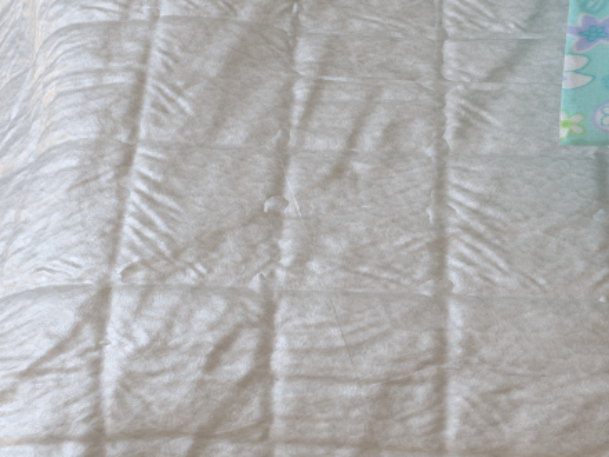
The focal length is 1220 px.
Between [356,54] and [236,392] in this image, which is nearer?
[236,392]

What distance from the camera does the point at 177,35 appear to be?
67cm

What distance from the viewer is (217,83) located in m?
0.66

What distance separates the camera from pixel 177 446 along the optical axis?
1.97ft

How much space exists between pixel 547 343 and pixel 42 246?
0.84 feet

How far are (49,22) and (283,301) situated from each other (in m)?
0.24

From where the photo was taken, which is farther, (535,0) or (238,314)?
(535,0)

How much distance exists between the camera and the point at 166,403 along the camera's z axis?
59 cm

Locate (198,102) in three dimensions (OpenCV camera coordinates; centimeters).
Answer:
(-6, -7, 65)

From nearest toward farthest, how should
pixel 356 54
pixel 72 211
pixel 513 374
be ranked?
1. pixel 513 374
2. pixel 72 211
3. pixel 356 54

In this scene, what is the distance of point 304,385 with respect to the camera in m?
0.59

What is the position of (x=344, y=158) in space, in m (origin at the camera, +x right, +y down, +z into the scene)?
(0.02, -0.04, 0.64)

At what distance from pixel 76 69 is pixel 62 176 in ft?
0.22

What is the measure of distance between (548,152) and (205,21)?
199 mm

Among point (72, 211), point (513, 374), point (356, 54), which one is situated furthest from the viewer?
point (356, 54)

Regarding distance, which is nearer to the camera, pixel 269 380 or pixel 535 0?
pixel 269 380

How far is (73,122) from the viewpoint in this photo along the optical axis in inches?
25.7

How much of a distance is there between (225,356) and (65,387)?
8 centimetres

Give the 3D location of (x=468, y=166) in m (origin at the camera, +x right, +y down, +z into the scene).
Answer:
(0.08, -0.03, 0.63)

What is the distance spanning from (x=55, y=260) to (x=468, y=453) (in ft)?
0.73

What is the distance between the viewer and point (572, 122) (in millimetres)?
577

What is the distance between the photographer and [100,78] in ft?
2.17

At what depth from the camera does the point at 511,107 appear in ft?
2.13
